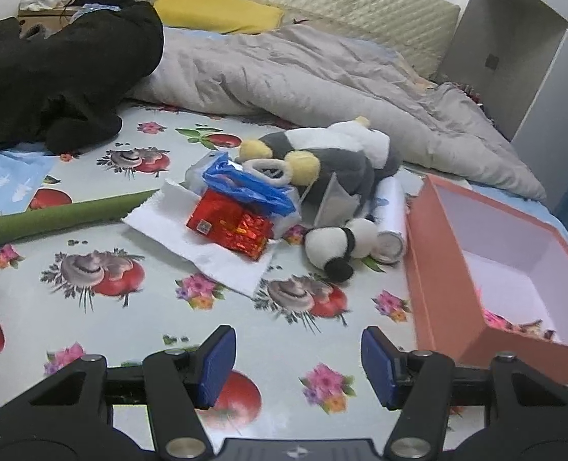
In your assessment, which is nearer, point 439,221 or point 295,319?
point 295,319

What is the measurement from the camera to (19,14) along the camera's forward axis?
128.5 cm

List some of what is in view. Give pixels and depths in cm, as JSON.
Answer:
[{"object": "small panda plush", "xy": [341, 247], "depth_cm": 49.7}, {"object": "white spray can", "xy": [390, 227], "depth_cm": 55.1}, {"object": "green cucumber-shaped toy", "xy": [51, 219], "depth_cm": 41.5}, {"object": "pink box", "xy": [433, 283], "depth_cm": 46.0}, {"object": "larger grey plush", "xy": [331, 166], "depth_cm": 54.7}, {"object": "red packet", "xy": [232, 227], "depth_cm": 48.2}]

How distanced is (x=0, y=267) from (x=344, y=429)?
40.7 centimetres

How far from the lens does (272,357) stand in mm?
379

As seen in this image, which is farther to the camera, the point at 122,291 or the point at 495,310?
the point at 495,310

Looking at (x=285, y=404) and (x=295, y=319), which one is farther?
(x=295, y=319)

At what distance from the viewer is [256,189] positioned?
48.9cm

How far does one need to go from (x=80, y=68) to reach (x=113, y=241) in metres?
0.340

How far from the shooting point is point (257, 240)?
0.479 metres

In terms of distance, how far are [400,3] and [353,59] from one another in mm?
990

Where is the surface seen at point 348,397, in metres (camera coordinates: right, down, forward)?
(0.065, 0.170, 0.359)

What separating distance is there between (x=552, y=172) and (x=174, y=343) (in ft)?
8.301

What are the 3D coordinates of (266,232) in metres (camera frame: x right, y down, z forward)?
(-0.022, 0.002, 0.490)

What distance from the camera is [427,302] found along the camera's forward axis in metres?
0.460

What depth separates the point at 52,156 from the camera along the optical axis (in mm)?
536

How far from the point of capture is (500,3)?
172.6 cm

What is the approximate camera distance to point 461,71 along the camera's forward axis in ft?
6.644
